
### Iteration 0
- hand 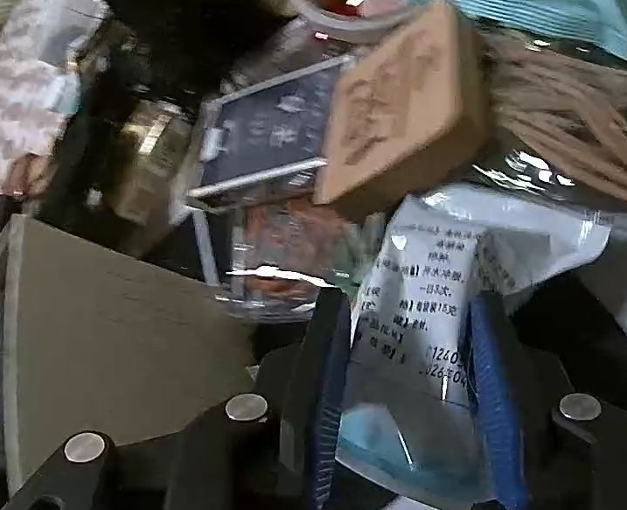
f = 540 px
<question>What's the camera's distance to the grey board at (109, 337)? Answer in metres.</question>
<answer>The depth is 0.202 m.</answer>
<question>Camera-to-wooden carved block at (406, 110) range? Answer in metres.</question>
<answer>It's roughly 0.176 m from the lens.</answer>
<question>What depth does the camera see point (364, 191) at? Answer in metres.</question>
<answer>Depth: 0.184 m.</answer>

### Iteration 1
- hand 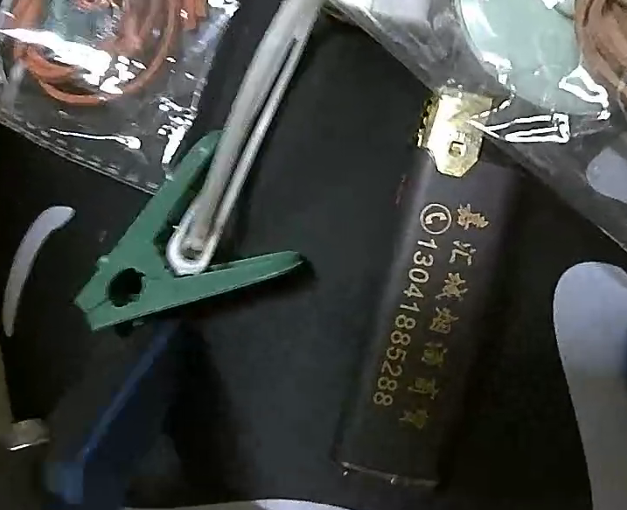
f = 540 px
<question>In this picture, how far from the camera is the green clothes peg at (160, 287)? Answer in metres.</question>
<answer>Somewhere near 0.106 m.</answer>
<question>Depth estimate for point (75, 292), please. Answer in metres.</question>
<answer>0.122 m.</answer>
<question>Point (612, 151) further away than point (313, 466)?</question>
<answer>no</answer>
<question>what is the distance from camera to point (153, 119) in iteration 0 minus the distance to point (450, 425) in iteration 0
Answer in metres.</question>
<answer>0.227 m farther.</answer>

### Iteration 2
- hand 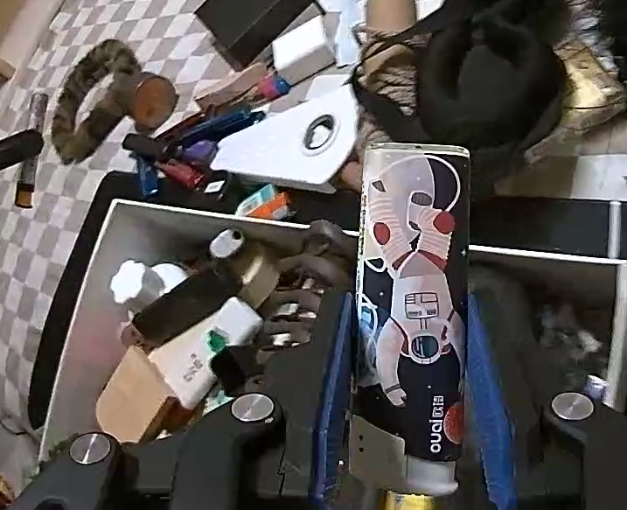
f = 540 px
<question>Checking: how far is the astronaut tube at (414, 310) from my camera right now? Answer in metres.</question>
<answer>Roughly 0.109 m from the viewpoint.</answer>
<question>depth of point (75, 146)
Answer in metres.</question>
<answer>About 0.581 m.</answer>
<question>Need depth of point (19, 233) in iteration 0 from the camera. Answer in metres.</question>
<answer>About 0.189 m.</answer>
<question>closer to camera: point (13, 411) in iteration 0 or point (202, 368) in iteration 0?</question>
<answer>That would be point (13, 411) in iteration 0.</answer>
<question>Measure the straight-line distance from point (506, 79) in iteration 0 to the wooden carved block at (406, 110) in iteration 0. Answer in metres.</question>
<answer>They're about 0.036 m apart.</answer>
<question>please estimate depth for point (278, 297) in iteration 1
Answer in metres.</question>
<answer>Around 0.110 m.</answer>
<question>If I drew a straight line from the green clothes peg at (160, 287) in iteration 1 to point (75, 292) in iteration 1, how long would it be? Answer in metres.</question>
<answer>It's about 0.031 m.</answer>
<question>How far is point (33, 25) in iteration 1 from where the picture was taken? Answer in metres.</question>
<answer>0.112 m.</answer>
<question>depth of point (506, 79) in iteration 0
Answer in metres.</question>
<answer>0.168 m from the camera.</answer>
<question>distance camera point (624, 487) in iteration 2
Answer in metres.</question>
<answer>Approximately 0.059 m.</answer>
